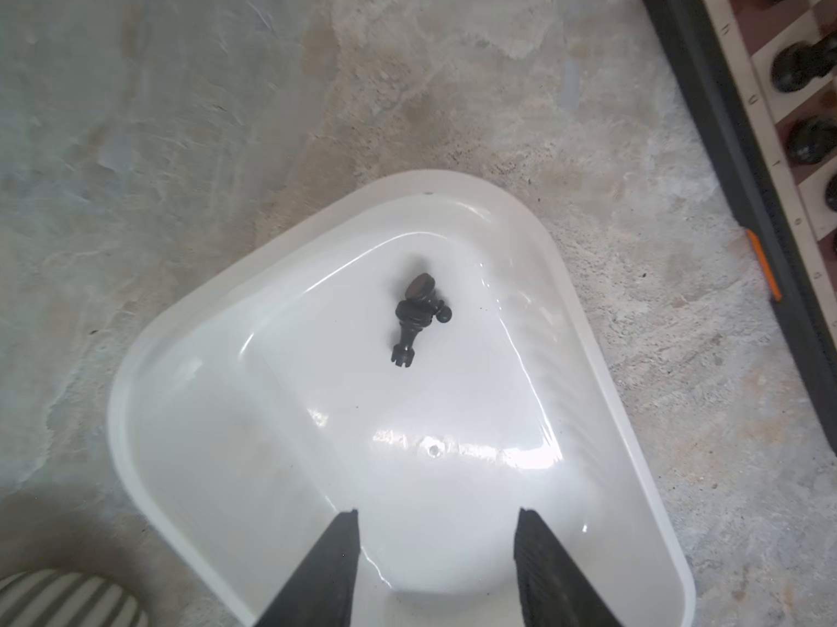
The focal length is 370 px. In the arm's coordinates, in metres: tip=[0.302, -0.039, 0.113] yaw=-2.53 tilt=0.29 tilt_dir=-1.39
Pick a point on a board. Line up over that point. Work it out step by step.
Board: at (724, 32)
Going straight down, the gripper lands at: (410, 381)
Gap right in the image ≈ 0.134 m
Gap up in the image ≈ 0.150 m
Image right, in the arm's axes = (cos(yaw), sin(yaw)) = (cos(-2.53), sin(-2.53)) = (-0.819, -0.574)
Image up, in the arm's axes = (-sin(yaw), cos(yaw)) = (0.574, -0.819)
Move = gap right × image right + gap up × image up = 0.134 × (-0.819, -0.574) + 0.150 × (0.574, -0.819) = (-0.024, -0.200) m
Goal = tip + move = (0.302, -0.039) + (-0.024, -0.200) = (0.278, -0.239) m
Distance to move = √((-0.024)² + (-0.200)²) = 0.201 m
Lined up to begin with (within 0.02 m)? 0.201 ≥ 0.02, so no
